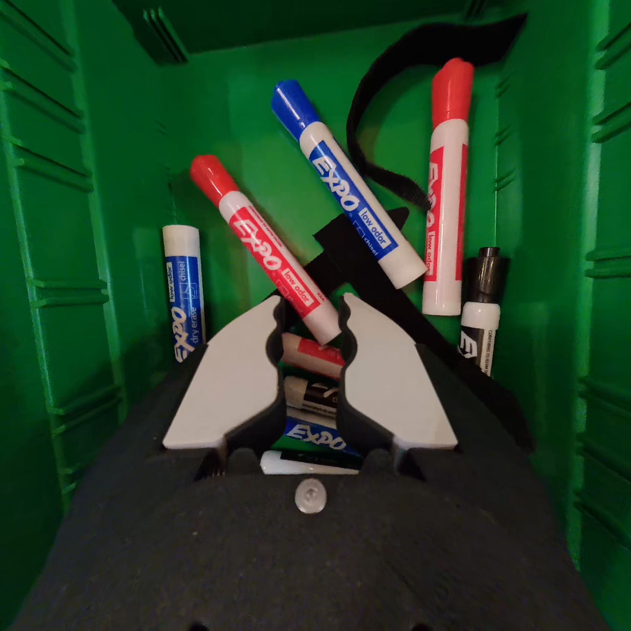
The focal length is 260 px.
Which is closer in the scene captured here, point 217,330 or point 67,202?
point 67,202

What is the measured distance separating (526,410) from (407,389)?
9.8 centimetres

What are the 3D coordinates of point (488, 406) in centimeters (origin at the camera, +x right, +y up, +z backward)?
(7.7, -4.0, -11.8)

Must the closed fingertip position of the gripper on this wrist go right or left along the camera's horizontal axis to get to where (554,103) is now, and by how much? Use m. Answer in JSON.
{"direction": "right", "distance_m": 0.096}

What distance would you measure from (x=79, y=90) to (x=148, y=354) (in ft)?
0.380

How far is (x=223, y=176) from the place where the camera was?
13.9 cm

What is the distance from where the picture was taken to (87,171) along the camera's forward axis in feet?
0.362

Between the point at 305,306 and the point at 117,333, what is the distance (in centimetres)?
8.7

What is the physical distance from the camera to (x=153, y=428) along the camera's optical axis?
0.066m

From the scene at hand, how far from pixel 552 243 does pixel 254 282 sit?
0.145m

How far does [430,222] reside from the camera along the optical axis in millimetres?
136

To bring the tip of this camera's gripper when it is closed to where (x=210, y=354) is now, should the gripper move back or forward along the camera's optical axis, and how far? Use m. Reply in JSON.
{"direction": "back", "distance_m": 0.056}

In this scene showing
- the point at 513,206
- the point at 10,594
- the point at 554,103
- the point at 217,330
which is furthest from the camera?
the point at 217,330

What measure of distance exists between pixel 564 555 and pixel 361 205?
0.129m

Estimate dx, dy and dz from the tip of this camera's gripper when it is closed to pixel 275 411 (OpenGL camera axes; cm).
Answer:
(-0.9, -3.5, 7.3)

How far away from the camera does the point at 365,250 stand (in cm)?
14.6

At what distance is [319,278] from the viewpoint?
0.501ft

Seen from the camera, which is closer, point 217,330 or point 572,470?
point 572,470

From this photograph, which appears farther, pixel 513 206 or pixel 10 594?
pixel 513 206

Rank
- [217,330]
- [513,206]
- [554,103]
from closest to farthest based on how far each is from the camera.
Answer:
[554,103] < [513,206] < [217,330]

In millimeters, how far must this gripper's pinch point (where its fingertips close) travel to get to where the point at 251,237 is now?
45

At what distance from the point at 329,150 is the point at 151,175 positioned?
9.7 centimetres

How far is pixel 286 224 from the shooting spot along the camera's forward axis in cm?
15.4

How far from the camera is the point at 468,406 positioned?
0.072m

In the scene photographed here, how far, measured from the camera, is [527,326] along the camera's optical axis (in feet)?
0.413

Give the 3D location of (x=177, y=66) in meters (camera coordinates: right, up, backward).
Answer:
(-0.078, 0.141, -0.150)

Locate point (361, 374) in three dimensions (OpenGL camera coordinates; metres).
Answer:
(0.014, -0.018, -0.081)
